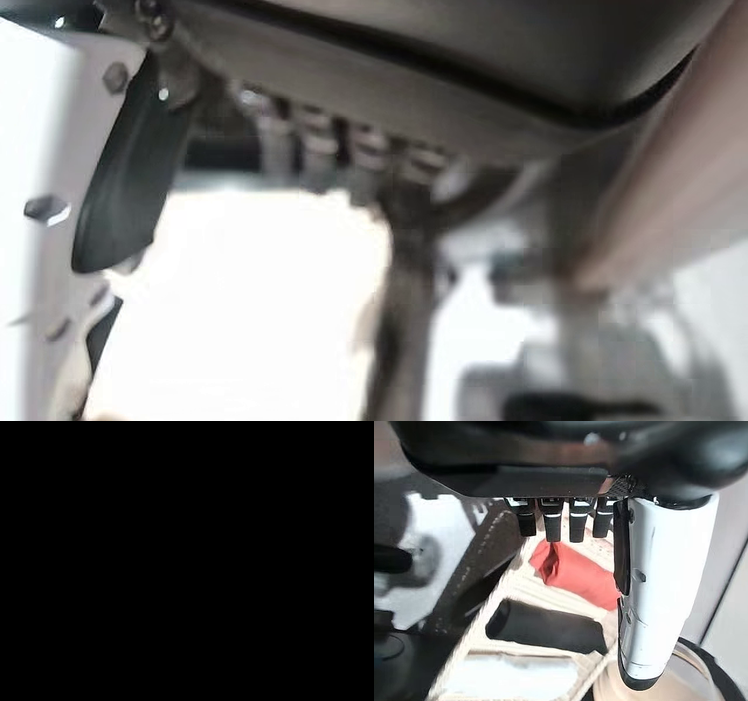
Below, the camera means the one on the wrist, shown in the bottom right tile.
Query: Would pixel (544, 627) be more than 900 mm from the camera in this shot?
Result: no
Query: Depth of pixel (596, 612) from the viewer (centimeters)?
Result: Its depth is about 48.4 cm.
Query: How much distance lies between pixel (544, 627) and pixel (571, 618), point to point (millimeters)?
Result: Somewhere around 70 mm.
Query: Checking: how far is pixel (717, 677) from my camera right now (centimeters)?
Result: I'd say 54.7 cm.
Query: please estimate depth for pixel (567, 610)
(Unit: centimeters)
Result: Roughly 44.3 cm from the viewpoint.
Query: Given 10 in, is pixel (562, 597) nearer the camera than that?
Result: no
